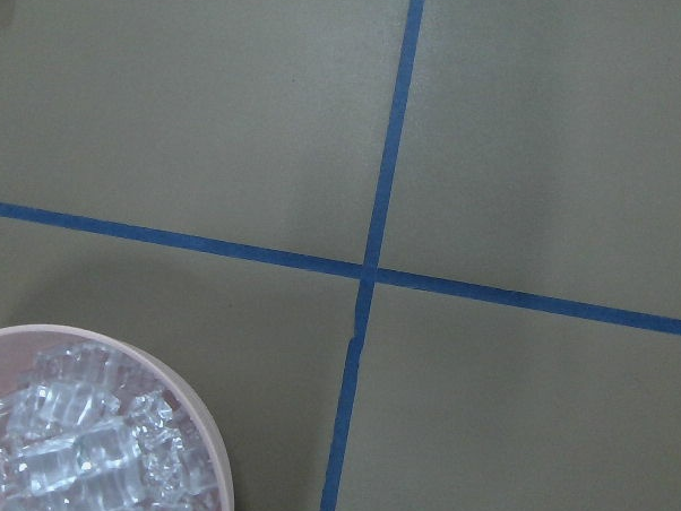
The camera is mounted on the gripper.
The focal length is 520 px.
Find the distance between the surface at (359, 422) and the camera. The surface at (359, 422) sits about 34.8 cm away.
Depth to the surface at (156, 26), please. That's 38.3 cm.
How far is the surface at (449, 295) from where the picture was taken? Looks like 35.3 cm.
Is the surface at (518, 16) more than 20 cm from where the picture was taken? Yes
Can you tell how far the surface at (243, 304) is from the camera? 35.9 cm or so.
